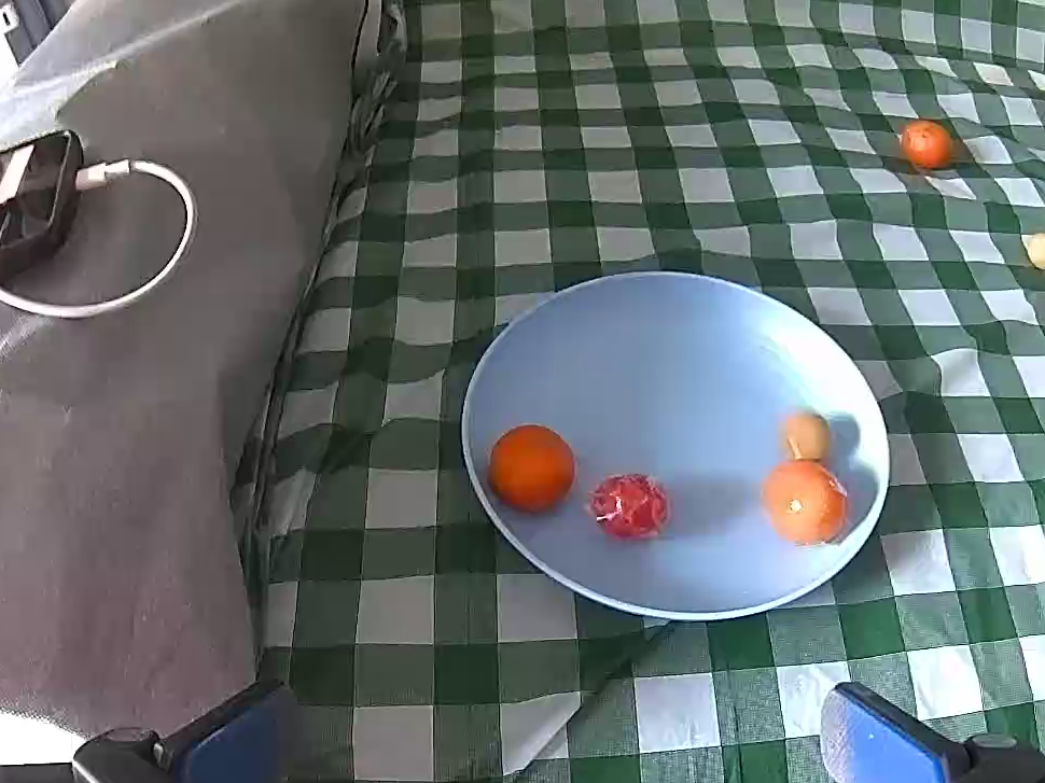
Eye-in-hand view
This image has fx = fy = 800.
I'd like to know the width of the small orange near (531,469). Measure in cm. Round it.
4 cm wide.

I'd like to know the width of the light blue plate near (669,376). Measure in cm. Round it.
19 cm wide.

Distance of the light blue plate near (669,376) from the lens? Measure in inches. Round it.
It's 15 in away.

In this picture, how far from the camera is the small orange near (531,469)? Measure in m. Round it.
I'd estimate 0.33 m.

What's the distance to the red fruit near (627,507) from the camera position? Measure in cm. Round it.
I'd say 33 cm.

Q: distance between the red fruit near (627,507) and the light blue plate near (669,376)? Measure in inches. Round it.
~4 in

